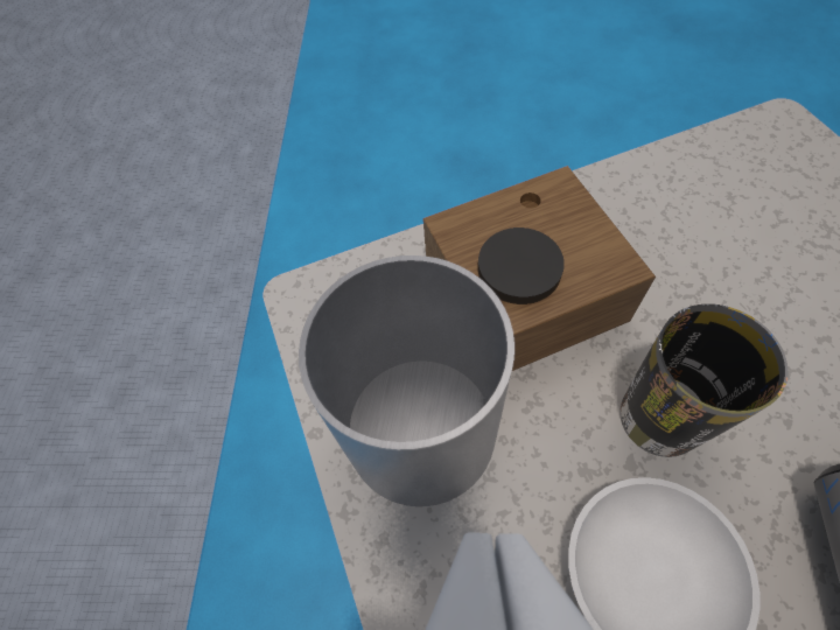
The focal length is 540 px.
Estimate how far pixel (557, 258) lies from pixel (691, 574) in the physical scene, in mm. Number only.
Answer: 170
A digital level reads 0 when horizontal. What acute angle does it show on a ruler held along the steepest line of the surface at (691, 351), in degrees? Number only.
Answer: 87
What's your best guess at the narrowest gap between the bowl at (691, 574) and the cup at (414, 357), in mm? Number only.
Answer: 50
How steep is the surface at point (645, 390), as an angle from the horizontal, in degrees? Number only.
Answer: 87
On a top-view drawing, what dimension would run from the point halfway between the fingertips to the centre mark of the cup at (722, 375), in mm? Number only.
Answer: 138
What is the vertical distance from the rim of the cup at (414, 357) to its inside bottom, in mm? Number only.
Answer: 103
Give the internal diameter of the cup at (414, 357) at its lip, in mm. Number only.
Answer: 81
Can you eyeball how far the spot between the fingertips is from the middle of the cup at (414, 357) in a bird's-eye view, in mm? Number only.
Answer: 85
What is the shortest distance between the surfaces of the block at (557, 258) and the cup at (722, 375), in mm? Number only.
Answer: 35
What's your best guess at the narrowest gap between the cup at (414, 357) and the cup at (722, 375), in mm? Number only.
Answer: 67
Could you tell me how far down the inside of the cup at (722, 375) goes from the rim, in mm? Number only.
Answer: 73
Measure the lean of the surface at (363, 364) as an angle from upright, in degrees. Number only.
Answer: 0
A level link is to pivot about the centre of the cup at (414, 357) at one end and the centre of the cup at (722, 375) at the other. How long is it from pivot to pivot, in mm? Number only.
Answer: 136
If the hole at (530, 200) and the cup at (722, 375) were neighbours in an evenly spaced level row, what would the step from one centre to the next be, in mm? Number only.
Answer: 138
